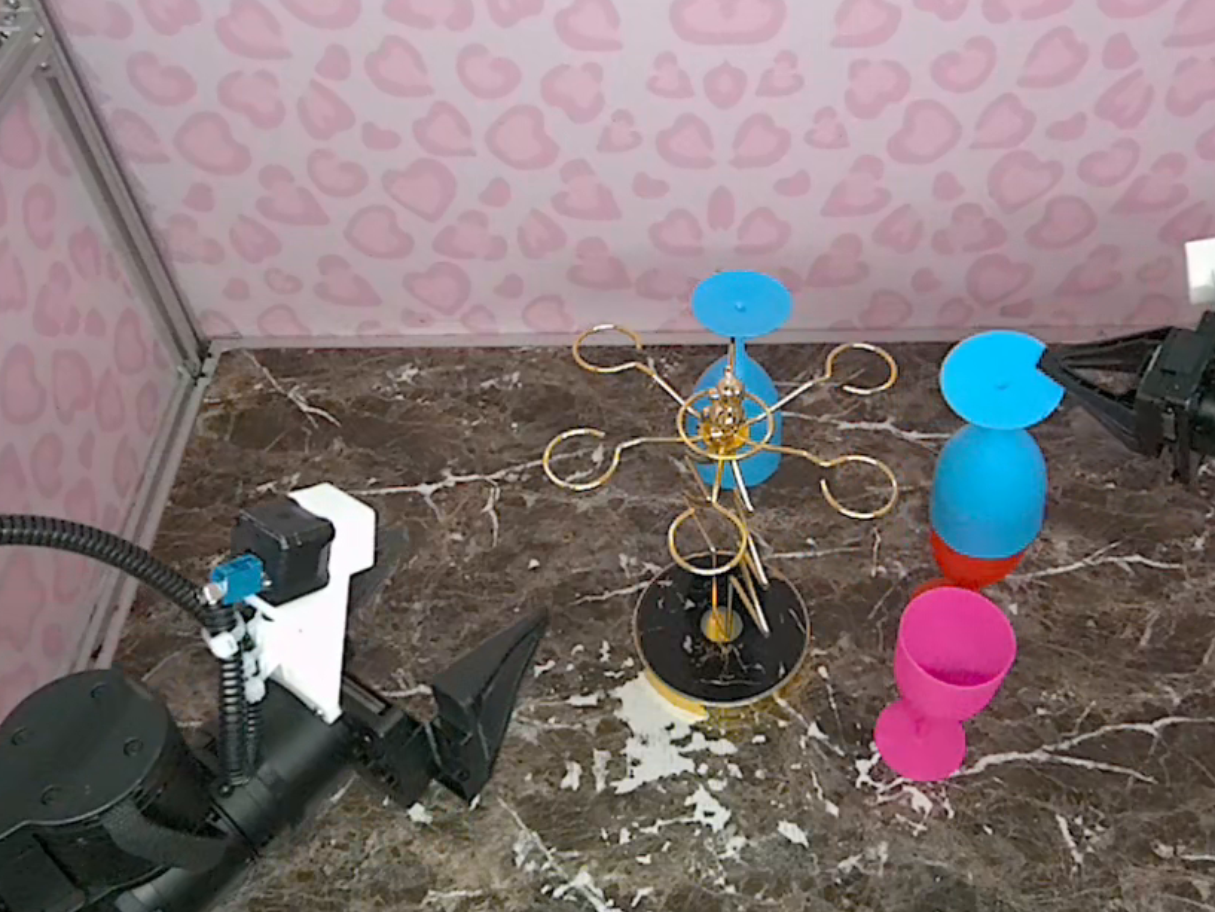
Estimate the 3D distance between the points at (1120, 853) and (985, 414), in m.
0.42
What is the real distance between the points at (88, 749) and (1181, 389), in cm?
54.3
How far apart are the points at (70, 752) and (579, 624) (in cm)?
65.4
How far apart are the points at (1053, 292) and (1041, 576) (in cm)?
35.4
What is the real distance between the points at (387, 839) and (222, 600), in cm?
54.8
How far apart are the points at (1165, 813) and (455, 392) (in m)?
0.77
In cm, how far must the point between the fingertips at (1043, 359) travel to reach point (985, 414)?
5.3
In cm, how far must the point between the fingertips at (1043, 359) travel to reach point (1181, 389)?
10.8
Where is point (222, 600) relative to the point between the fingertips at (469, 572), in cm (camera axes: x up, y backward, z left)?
0.7, 13.8, 6.6
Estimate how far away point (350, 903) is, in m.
0.85
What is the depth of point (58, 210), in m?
1.03
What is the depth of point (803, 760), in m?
0.92
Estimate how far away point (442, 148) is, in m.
1.08
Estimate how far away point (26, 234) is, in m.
0.98
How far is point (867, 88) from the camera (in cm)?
104.0
